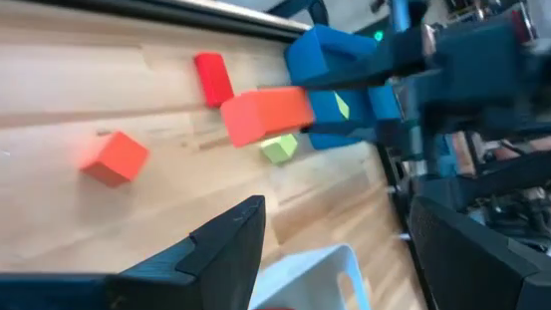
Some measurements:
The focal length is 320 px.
**Question:** For which would a laser rangefinder at the camera measure a longer light flight time: the orange block at (265, 113) or the green block at (278, 147)?
**Answer:** The green block

**Question:** Holding the orange block at (265, 113) still, which way must the gripper be shifted, left or right as the camera sees it, to end up at the orange block at (265, 113)?
**Answer:** Left

**Question:** With +z pointing forward from the camera, does the orange block at (265, 113) have the lesser z coordinate compared with the green block at (278, 147)?
**Answer:** Yes

